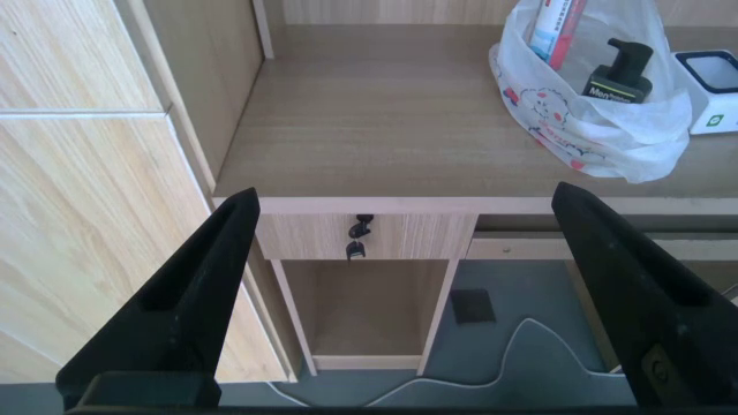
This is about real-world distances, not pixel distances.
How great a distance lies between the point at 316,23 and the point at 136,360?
2.498ft

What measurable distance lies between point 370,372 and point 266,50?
797mm

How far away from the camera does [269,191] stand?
44.1 centimetres

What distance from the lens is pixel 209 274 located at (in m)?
0.093

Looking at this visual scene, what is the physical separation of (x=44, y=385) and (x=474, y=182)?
1.157m

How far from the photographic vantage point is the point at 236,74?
0.516m

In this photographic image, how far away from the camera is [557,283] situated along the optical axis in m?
1.160

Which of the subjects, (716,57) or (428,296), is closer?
(716,57)

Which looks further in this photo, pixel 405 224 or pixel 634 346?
pixel 405 224

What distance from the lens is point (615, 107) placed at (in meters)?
0.402

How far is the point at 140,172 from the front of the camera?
407 millimetres

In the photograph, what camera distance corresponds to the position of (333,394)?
95.9 centimetres

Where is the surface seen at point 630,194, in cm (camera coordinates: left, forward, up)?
(-31.1, 44.6, 3.0)

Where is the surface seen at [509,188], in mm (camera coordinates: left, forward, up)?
(-169, 452, 36)

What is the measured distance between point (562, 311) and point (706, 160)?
71.6 centimetres

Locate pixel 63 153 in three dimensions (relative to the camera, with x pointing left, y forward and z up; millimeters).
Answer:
(309, 385, 67)

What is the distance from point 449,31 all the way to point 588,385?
938 millimetres

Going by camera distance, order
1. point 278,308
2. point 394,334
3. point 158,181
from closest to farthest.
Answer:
1. point 158,181
2. point 278,308
3. point 394,334

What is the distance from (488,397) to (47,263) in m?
0.959

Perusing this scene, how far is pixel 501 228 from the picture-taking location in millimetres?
530

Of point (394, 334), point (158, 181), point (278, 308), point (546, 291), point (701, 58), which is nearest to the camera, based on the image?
point (158, 181)

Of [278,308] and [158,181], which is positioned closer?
[158,181]

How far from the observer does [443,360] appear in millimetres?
1019
